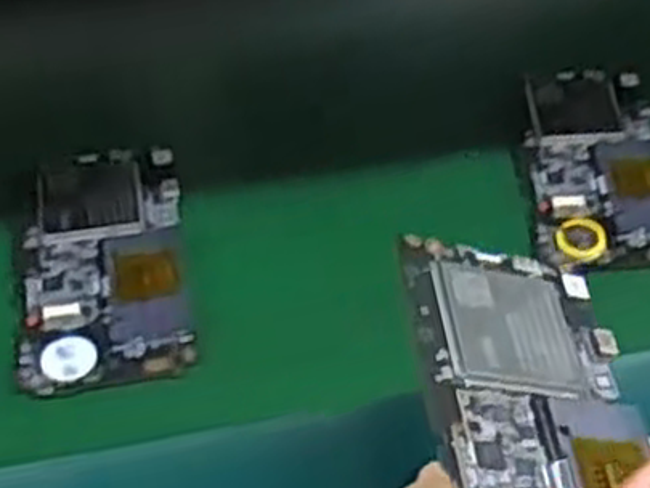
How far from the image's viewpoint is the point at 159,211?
51.1 cm

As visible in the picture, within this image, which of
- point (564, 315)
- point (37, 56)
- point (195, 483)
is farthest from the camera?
point (37, 56)

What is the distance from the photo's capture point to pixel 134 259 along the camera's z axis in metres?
0.485

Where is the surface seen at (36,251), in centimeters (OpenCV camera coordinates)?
(-11.5, 0.3, 49.6)

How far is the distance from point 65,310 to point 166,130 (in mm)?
288

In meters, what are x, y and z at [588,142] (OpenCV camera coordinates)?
(0.119, -0.046, 0.527)

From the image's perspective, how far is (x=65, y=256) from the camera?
1.614 feet

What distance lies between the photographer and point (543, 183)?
0.512m

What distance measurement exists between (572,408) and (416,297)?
5.3 centimetres

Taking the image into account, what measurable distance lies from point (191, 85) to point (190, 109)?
1.5 centimetres

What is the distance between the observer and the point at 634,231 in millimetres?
488

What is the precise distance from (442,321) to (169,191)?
222 millimetres

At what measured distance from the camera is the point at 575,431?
0.309 metres

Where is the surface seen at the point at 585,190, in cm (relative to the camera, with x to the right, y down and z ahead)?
(11.3, -2.4, 50.5)

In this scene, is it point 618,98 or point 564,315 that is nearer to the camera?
point 564,315

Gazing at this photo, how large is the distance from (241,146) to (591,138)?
294 millimetres

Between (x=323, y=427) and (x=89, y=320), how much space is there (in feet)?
0.344

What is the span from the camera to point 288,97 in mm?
766

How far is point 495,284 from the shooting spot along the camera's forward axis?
1.115 feet

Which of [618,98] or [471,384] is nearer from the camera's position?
[471,384]

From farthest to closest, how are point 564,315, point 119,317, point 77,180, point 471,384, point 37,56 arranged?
point 37,56, point 77,180, point 119,317, point 564,315, point 471,384

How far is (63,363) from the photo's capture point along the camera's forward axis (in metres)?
0.455

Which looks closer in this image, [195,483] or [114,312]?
[195,483]
